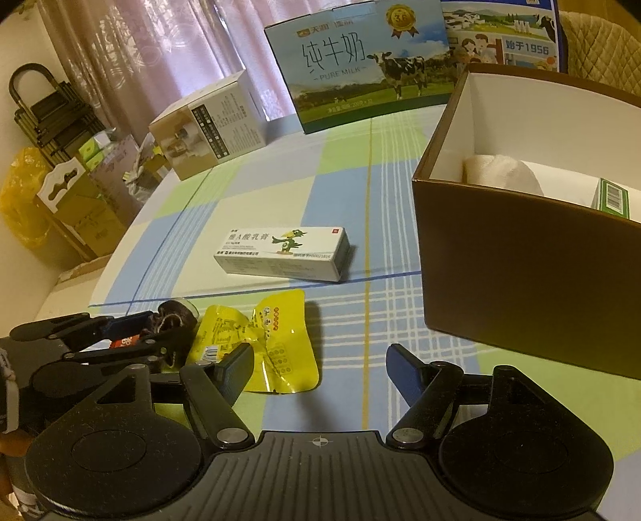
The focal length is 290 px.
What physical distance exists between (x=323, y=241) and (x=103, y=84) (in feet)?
6.092

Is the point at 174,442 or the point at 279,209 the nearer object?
the point at 174,442

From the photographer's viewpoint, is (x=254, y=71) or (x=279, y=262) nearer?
(x=279, y=262)

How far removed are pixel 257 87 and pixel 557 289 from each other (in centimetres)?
149.5

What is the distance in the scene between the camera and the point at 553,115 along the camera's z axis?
0.208 metres

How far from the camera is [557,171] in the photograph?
24.7 centimetres

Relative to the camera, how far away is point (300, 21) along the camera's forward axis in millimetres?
316

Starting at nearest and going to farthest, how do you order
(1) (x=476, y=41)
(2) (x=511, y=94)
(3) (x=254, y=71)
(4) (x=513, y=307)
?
(4) (x=513, y=307) < (2) (x=511, y=94) < (1) (x=476, y=41) < (3) (x=254, y=71)

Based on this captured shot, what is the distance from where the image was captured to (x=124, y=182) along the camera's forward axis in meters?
0.976

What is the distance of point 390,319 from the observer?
0.214m

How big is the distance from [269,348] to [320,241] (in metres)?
0.097

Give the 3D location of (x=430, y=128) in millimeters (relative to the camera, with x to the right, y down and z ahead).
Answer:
(160, -216, 374)

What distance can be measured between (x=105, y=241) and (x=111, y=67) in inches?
40.76

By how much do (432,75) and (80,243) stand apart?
1.444m

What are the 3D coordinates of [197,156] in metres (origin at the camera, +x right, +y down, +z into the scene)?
(-0.220, -0.219, 0.480)

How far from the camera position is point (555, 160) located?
9.61 inches

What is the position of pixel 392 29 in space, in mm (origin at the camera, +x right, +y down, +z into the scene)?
(110, -371, 325)

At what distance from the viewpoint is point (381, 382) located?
0.606 ft

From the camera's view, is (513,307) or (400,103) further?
(400,103)

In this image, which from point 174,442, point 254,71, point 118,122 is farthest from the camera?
point 118,122

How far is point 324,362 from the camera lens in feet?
0.680

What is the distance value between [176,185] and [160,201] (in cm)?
4.8

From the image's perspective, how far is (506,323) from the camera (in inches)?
5.81
